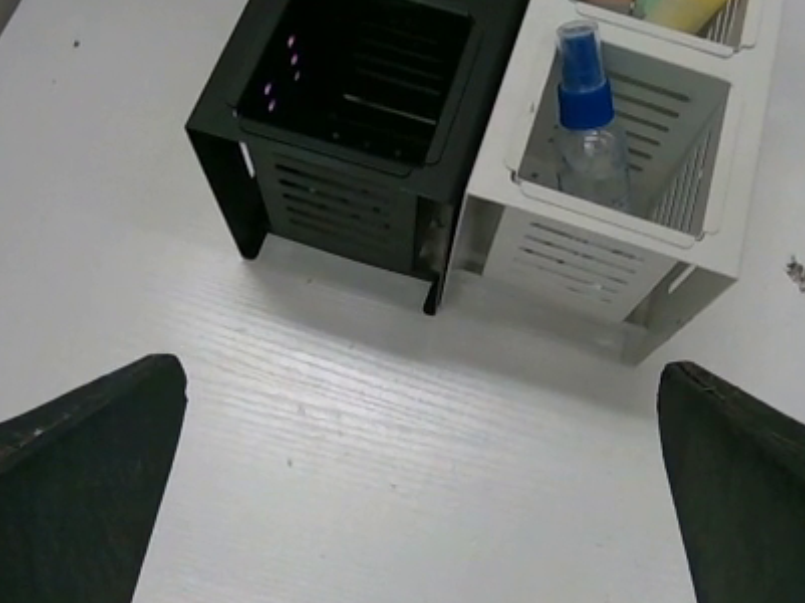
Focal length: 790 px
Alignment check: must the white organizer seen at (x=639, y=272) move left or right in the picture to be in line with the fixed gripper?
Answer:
left
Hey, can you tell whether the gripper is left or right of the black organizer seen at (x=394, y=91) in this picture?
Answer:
right
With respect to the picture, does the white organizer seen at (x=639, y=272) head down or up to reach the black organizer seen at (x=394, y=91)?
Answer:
up
